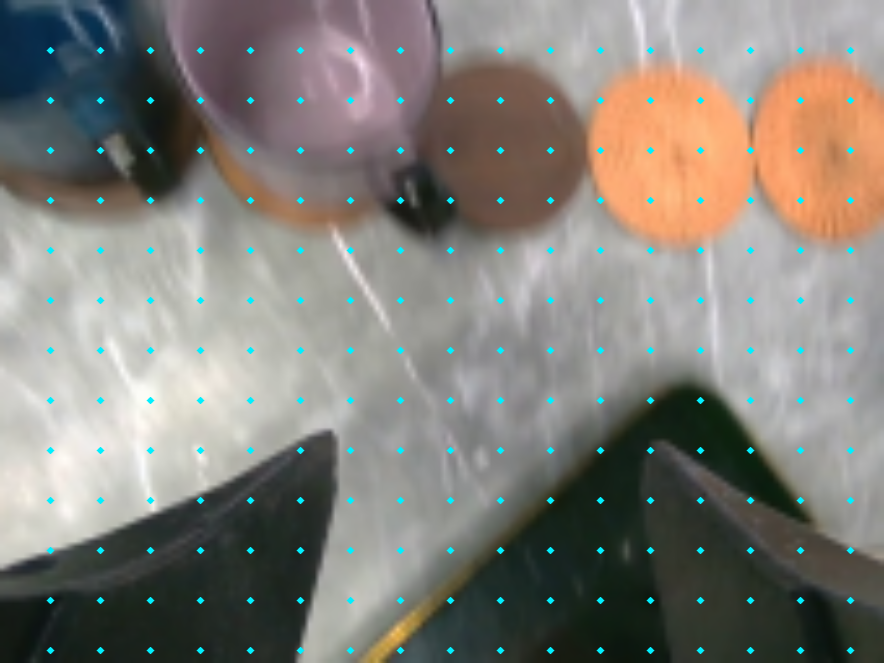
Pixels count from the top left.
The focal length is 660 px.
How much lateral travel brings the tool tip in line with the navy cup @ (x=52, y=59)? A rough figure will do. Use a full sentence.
Measured left/right from the fingertips, the navy cup @ (x=52, y=59) sits 7 inches to the left.
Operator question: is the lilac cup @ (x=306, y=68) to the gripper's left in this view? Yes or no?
Yes
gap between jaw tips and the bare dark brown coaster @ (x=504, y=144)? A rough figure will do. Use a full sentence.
Right now, the bare dark brown coaster @ (x=504, y=144) is 9 inches from the gripper tips.
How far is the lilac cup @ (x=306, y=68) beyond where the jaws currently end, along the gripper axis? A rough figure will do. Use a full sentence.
The along-axis distance from the fingertips to the lilac cup @ (x=306, y=68) works out to 8 inches.
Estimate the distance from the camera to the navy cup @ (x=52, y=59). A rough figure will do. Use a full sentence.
The navy cup @ (x=52, y=59) appears at a camera distance of 10 inches.
